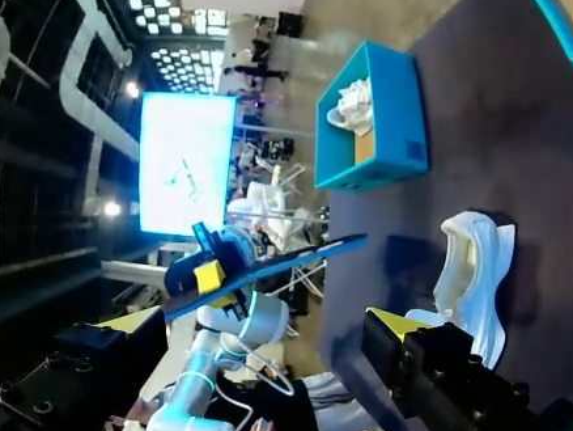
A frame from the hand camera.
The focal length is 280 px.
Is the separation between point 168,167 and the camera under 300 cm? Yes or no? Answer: Yes.
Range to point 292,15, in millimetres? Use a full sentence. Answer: Point 292,15 appears at a camera distance of 4807 mm.
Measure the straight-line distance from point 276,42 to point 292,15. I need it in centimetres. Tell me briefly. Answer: Straight-line distance, point 276,42 to point 292,15: 131.3 cm.
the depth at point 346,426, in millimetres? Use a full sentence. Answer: In this image, the depth of point 346,426 is roughly 879 mm.
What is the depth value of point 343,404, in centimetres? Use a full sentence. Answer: From the lens, point 343,404 is about 100.0 cm away.
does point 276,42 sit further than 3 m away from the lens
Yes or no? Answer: Yes.
